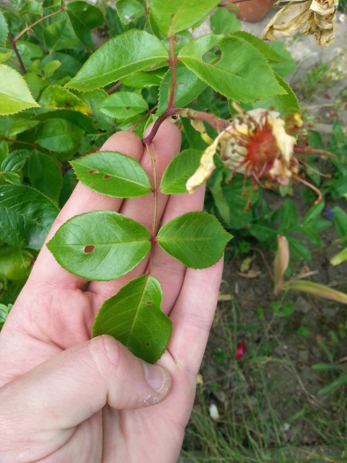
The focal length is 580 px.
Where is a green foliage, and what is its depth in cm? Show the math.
Position in the image: (100, 245)
Opposite edges: (47, 247), (149, 243)
Size in the image = √((149 - 47)² + (247 - 243)²) = 102 px
True size ≈ 4.9 cm
Depth = focal length · true size / size in the image = 580 · 4.9 / 102 = 27.9 cm
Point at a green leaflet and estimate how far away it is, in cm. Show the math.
Position in the image: (232, 68)
Opposite edges: (184, 45), (285, 93)
Size in the image = √((285 - 184)² + (93 - 45)²) = 112 px
True size ≈ 4.8 cm
Depth = focal length · true size / size in the image = 580 · 4.8 / 112 = 24.9 cm
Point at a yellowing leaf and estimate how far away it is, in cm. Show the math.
Position in the image: (63, 100)
Opposite edges: (41, 93), (91, 110)
Size in the image = √((91 - 41)² + (110 - 93)²) = 53 px
True size ≈ 2.9 cm
Depth = focal length · true size / size in the image = 580 · 2.9 / 53 = 31.7 cm
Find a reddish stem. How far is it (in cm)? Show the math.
Position in the image: (173, 74)
Opposite edges: (171, 35), (172, 107)
Size in the image = √((172 - 171)² + (107 - 35)²) = 72 px
True size ≈ 3.2 cm
Depth = focal length · true size / size in the image = 580 · 3.2 / 72 = 25.8 cm
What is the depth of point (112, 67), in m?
0.257
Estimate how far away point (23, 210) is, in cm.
30.3
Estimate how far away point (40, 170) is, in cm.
32.0
